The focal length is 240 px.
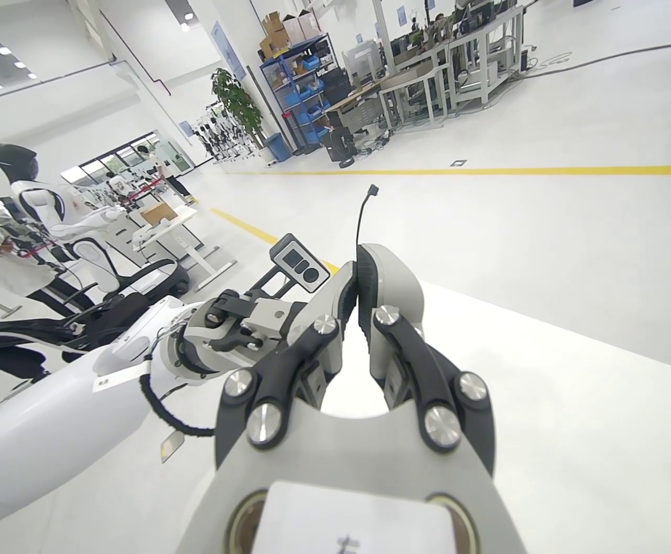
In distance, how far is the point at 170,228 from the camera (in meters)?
2.086

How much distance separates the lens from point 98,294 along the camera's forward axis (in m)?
2.129

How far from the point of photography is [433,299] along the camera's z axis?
51.1 centimetres

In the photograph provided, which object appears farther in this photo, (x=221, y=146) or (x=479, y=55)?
(x=221, y=146)

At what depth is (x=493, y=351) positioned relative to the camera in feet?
1.287

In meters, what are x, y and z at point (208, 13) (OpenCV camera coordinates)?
(-2.452, -4.089, 3.888)

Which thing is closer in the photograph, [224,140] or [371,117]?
[371,117]

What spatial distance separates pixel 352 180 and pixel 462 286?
2263 mm

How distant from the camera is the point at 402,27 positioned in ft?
12.363

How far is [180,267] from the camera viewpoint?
2446 mm

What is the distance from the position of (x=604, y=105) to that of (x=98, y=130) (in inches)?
332.02

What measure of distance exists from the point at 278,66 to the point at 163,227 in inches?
150.89

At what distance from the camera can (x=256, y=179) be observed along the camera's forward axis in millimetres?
5064

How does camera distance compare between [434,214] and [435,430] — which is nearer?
[435,430]

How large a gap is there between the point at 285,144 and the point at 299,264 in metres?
5.730

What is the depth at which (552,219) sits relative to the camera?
142.9cm

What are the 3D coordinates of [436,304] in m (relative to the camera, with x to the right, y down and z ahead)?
(0.174, 0.096, 0.499)
